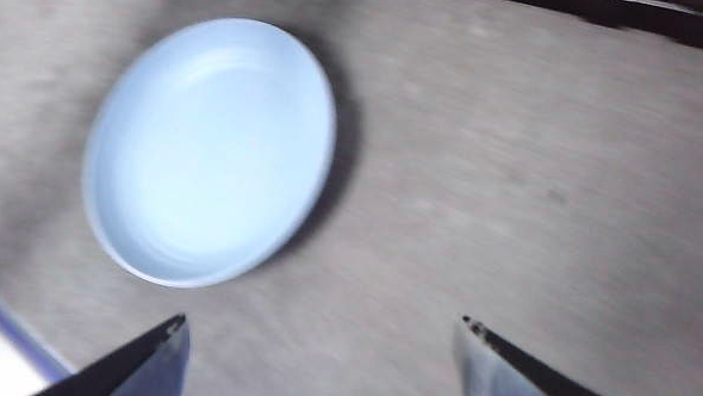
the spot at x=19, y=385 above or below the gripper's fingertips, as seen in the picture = below
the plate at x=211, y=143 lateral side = left
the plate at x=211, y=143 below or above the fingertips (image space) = above
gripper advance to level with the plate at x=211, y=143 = 28.3 cm
